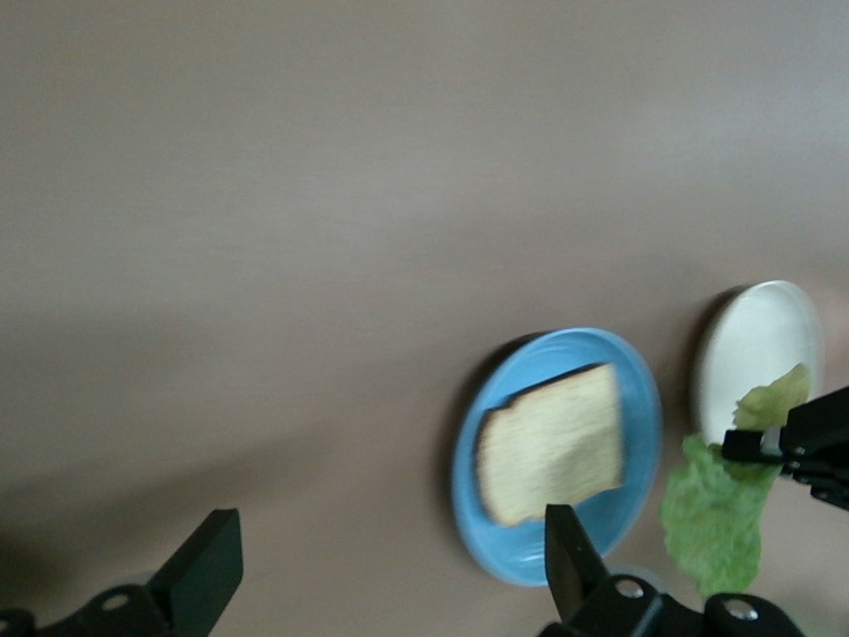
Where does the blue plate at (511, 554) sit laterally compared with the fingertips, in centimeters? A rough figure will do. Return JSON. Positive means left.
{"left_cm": -7}
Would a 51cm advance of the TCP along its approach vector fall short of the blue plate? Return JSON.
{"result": false}
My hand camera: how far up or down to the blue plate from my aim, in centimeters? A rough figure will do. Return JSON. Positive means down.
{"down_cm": 13}
